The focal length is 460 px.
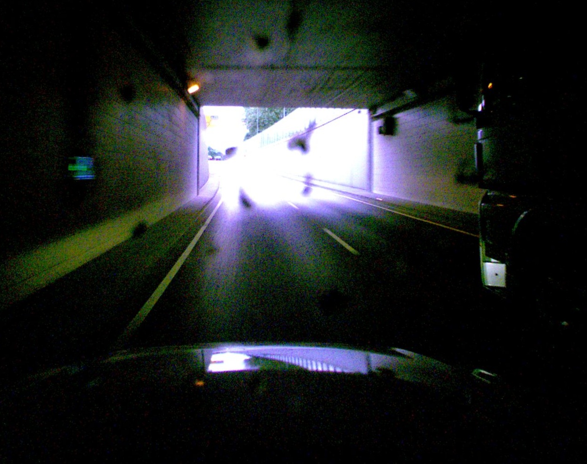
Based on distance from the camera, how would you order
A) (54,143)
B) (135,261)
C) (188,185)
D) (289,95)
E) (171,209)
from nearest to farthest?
(54,143) → (135,261) → (171,209) → (188,185) → (289,95)

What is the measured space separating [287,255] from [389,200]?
437 inches

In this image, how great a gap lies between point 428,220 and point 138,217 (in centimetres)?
809

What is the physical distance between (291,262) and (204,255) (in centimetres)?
165

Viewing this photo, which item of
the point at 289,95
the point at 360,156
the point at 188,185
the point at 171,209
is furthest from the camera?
the point at 360,156

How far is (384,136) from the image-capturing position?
21.4m

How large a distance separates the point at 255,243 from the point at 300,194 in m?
15.8

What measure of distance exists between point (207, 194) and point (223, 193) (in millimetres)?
3910

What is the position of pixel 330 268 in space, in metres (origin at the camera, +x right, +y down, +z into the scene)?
(0.55, 0.53, 7.20)

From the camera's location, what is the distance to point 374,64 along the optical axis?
13.8 meters

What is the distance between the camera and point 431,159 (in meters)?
16.5

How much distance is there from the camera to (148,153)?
34.3 feet

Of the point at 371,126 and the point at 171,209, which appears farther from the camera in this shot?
the point at 371,126

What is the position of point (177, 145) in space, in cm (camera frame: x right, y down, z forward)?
(-392, -286, 1507)

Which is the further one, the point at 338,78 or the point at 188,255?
the point at 338,78

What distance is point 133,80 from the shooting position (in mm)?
8821

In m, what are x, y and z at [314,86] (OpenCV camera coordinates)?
(0.85, -5.54, 17.36)

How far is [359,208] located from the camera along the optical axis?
1715 cm

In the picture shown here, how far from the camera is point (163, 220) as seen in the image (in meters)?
12.3

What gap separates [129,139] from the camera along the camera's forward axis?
28.6 feet

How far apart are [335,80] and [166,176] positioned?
7.08m

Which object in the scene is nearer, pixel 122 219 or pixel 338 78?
pixel 122 219

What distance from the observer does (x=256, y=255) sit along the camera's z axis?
27.2ft
